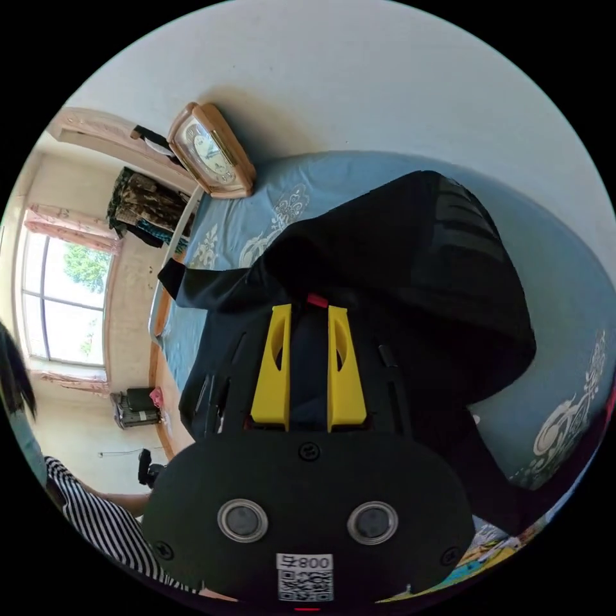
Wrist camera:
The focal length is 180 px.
### Camera distance of the spot at [274, 459]? No need to be exact.
0.04 m

### Range to the spot at [201, 171]? No need to be exact.
0.42 m

### Give me the depth of the spot at [218, 298]. No need to be exact.
0.33 m

### How far into the scene is the spot at [265, 372], counting from the camera? No need to be exact.
0.07 m

### What distance is the spot at [349, 172] from the camera at? No need to be exact.
0.26 m

### How far is the spot at [274, 459] to the spot at [216, 171]? No need to be exact.
0.65 m

